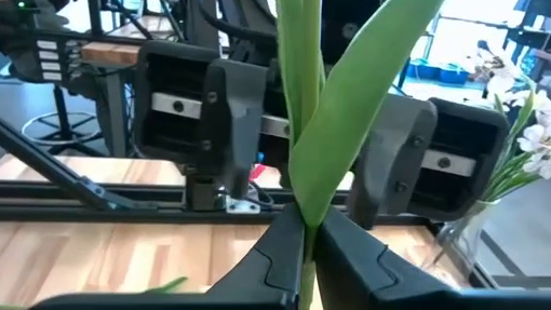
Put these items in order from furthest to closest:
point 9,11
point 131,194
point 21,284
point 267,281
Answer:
1. point 9,11
2. point 131,194
3. point 21,284
4. point 267,281

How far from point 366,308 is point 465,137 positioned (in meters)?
0.14

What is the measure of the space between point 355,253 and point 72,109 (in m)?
2.74

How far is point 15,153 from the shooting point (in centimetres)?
44.0

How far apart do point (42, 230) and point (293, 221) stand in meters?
0.51

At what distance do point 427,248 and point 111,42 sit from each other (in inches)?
58.32

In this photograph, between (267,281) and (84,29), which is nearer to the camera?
(267,281)

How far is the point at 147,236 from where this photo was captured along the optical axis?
490mm

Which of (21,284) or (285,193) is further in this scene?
(285,193)

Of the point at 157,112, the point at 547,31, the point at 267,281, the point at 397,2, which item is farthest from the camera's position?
the point at 547,31

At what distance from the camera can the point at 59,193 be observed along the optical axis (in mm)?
519

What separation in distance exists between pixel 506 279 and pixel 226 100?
2.00m

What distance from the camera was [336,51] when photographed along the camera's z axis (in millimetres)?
190

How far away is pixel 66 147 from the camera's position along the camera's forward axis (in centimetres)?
191.9

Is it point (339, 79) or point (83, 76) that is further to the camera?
point (83, 76)

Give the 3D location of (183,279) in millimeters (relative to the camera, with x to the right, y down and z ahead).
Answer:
(-111, 149, 420)

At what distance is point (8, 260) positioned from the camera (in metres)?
0.42

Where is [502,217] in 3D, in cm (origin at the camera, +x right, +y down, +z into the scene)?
(142.2, 39.1, 215.0)

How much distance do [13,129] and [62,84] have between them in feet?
4.46

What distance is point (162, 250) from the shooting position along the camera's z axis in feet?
1.53

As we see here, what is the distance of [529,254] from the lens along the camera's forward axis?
1.85 metres

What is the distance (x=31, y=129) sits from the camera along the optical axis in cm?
225.5

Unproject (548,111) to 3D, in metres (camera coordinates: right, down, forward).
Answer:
(0.239, -0.038, 0.302)
